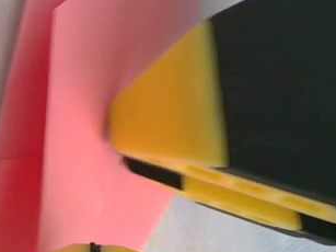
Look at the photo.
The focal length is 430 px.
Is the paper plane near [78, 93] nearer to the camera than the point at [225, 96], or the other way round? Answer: the point at [225, 96]
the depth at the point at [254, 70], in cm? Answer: approx. 10.1 cm
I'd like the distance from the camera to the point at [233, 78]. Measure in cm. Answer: approx. 10.1 cm
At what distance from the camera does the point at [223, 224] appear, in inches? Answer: approx. 9.3 in
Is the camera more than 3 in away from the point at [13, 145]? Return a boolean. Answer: true
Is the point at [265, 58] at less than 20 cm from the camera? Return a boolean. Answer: true
